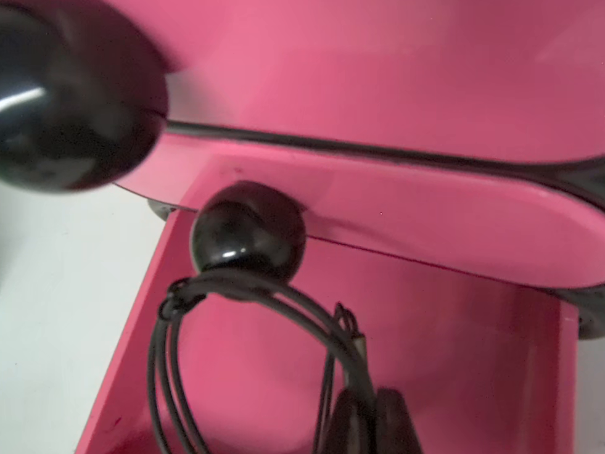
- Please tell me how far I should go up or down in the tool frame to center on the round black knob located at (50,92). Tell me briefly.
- Approximately 2.8 in up.
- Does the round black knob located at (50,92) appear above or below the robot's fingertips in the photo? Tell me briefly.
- The round black knob located at (50,92) appears above the robot's fingertips in the photo.
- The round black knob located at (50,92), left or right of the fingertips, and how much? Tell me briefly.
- Close to 1.7 in to the left.
